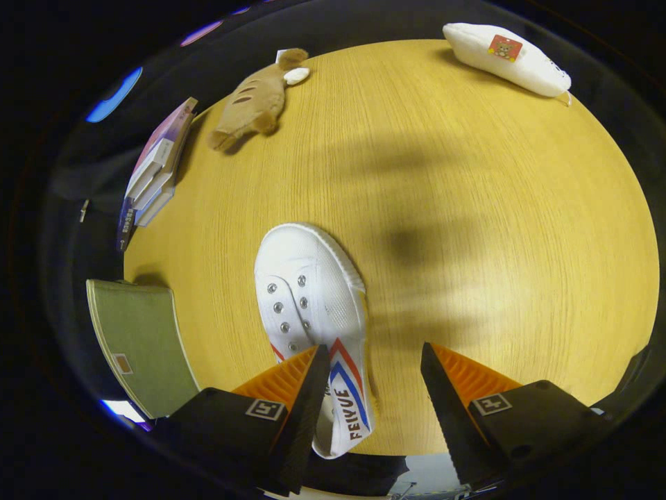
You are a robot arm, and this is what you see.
When you look at this photo, can you tell me which of the two, pixel (332, 346) or pixel (374, 232), is positioned farther away from the camera that took it?
=> pixel (374, 232)
What's the depth of the white shoe at (310, 298) in this frame (centimeters)?
=> 16.8
How much depth separates pixel (329, 257) from pixel (226, 114) (centimeters)?
=> 7.6
Who's farther from the camera here, pixel (191, 287) or pixel (459, 326)?
=> pixel (191, 287)
Distance of pixel (402, 303) from the lens (centimeters)?
=> 17.3
